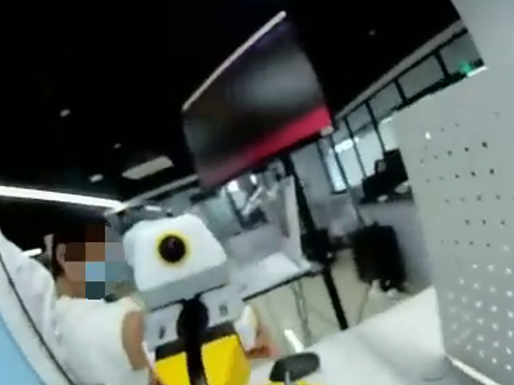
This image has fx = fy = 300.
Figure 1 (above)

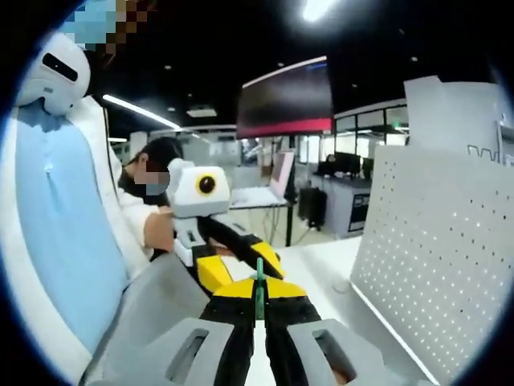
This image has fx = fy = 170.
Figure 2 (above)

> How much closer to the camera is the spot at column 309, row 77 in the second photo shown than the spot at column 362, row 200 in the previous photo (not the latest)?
2.38 m
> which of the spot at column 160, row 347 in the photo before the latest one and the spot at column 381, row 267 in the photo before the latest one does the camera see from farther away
the spot at column 381, row 267 in the photo before the latest one
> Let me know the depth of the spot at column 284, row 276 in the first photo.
about 0.78 m
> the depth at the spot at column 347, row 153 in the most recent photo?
about 2.60 m
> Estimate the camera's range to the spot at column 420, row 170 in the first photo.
about 0.33 m
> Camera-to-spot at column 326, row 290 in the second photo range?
about 0.39 m
